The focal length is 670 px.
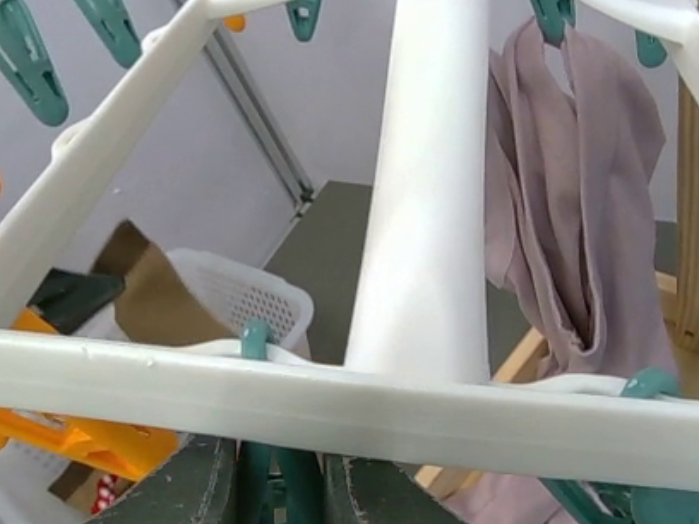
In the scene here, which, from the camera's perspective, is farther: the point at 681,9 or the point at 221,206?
the point at 221,206

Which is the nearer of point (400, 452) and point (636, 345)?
point (400, 452)

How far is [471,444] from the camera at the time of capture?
0.319 feet

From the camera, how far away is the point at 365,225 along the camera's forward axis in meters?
0.88

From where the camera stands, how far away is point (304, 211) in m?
0.99

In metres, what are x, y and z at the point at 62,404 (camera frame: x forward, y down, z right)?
(0.100, 0.022, -0.045)

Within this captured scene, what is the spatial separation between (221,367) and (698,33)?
191 mm

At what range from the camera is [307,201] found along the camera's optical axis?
100.5cm

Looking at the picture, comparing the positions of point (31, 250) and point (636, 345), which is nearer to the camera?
point (31, 250)

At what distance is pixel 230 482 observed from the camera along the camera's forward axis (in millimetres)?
92

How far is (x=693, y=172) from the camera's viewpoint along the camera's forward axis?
461 mm

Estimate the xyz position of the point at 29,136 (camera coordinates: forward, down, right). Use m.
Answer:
(0.699, -0.133, -0.338)

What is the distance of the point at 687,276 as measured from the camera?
540mm

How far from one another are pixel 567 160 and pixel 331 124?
0.51 meters

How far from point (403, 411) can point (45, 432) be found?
95mm

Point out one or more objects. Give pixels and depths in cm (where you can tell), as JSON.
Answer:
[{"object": "teal peg", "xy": [271, 519], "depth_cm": 11.1}, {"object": "hanger", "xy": [418, 158]}]

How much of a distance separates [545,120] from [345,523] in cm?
36.0

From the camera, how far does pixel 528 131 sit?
408mm
